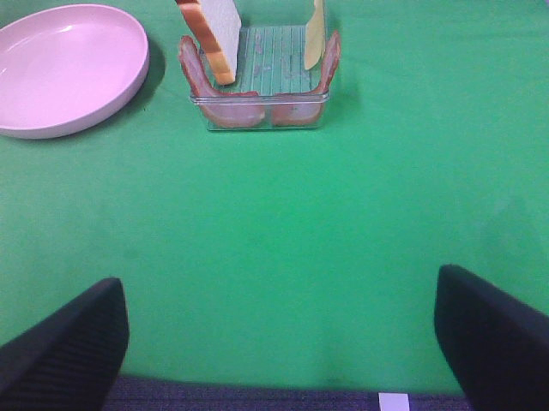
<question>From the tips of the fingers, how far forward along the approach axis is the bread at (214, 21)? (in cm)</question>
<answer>Around 36.4 cm to go.</answer>
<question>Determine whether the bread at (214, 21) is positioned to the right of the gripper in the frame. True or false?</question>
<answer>False.</answer>
